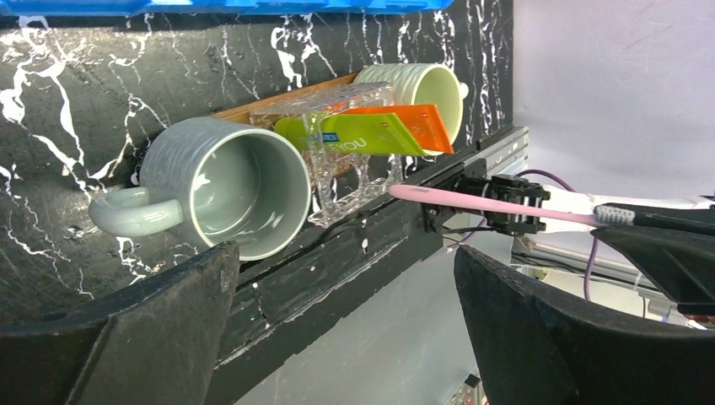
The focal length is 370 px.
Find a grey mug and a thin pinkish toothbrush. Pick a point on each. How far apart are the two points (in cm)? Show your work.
Grey mug: pixel (224, 190), depth: about 31.2 cm
Thin pinkish toothbrush: pixel (423, 194), depth: about 32.2 cm
Offset across the image: about 17.2 cm
Depth offset = 32.2 - 31.2 = 1.0 cm
Straight-line distance = sqrt(offset across the image^2 + depth offset^2) = sqrt(17.2^2 + 1.0^2) = 17.2 cm
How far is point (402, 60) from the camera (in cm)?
48.8
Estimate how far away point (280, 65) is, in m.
0.36
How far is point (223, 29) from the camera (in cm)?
31.9
